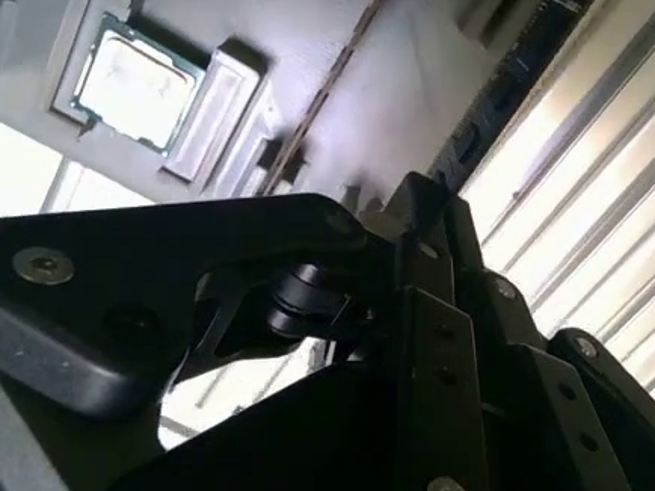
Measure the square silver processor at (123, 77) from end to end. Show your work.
Real size ~ 3.7 cm
Edges: (87, 60), (189, 109)
Size in pixels = sqrt((189 - 87)**2 + (109 - 60)**2) = 113 px
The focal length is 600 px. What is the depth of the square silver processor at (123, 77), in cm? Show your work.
Depth = focal length * real size / size in pixels = 600 * 3.7 / 113 = 19.6 cm
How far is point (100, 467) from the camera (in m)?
0.06
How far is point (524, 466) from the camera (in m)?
0.08
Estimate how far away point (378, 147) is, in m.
0.23
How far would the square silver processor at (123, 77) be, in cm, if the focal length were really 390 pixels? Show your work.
Depth = focal length * real size / size in pixels = 390 * 3.7 / 113 = 12.8 cm
